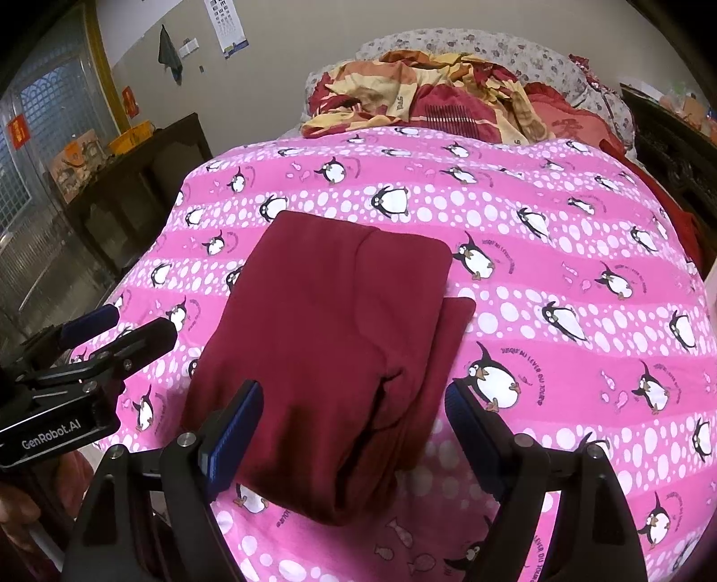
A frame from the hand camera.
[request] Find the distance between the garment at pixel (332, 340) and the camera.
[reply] About 19 cm.
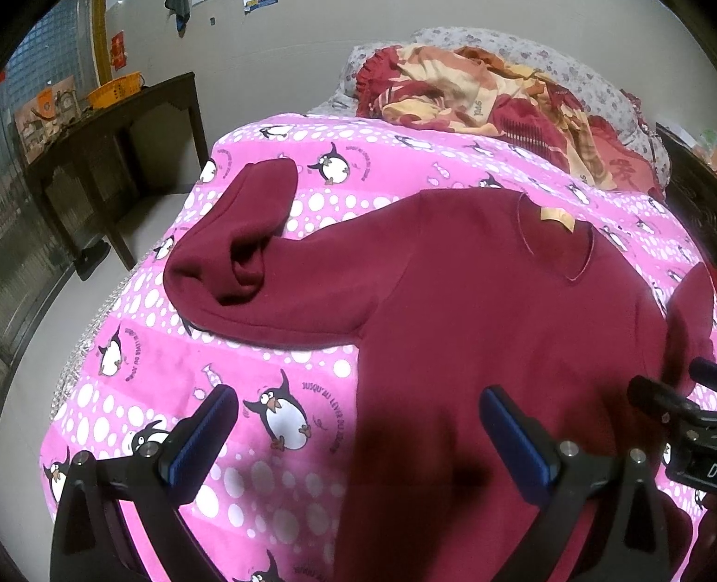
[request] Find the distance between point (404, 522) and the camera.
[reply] About 12 cm.
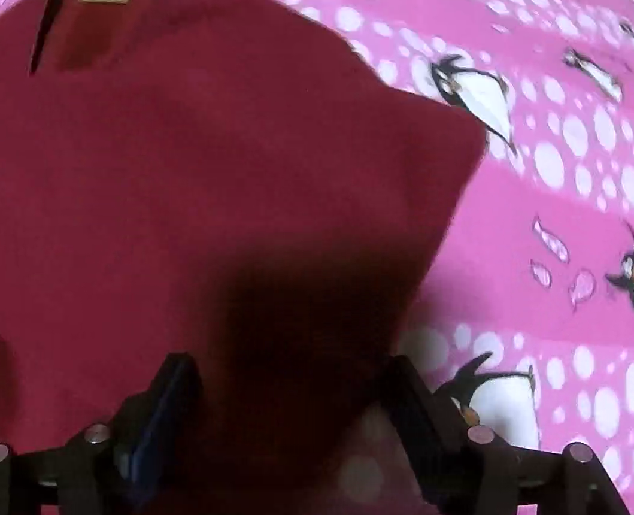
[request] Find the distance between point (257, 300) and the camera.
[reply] About 11 cm.
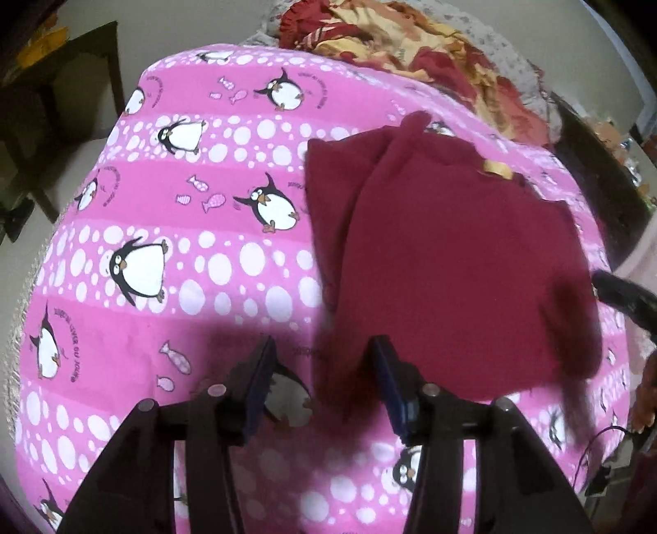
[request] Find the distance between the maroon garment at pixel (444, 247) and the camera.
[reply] About 17 cm.
